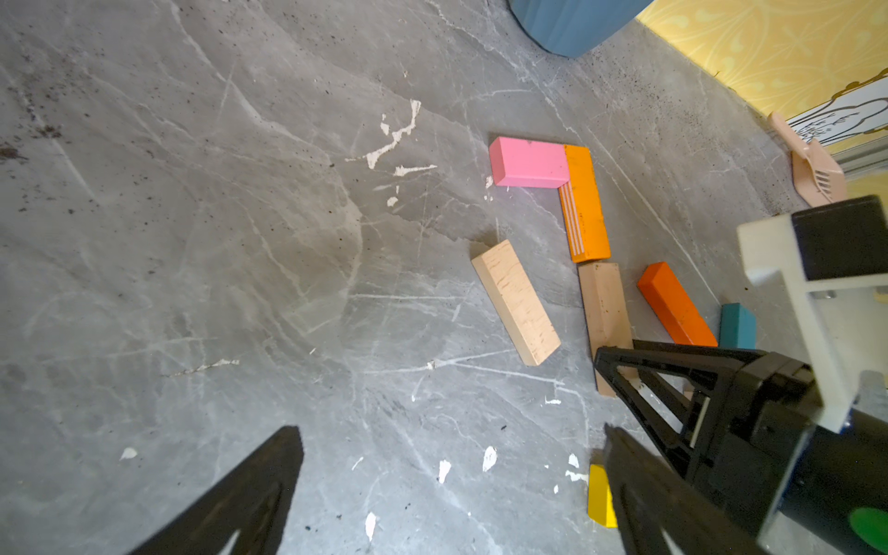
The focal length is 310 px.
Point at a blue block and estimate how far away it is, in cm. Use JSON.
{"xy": [738, 327], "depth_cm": 29.3}
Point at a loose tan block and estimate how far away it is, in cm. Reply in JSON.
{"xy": [514, 300], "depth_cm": 19.7}
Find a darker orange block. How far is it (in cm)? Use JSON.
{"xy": [675, 305], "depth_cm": 26.2}
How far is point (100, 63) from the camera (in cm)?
14.4
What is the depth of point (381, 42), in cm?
20.8
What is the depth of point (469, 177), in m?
0.218
